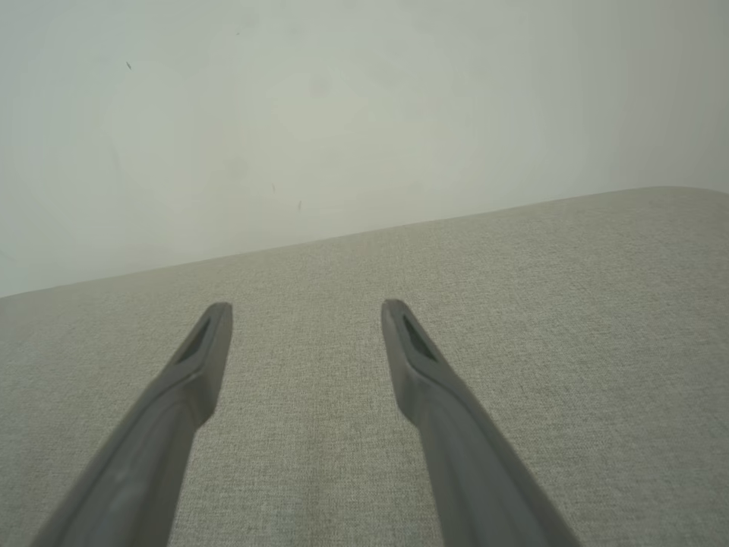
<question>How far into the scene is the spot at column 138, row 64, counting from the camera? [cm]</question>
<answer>Roughly 51.7 cm.</answer>
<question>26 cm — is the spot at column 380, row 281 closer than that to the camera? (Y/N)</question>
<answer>N.</answer>
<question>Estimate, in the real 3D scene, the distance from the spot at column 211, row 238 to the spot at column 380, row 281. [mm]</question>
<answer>Around 416 mm.</answer>
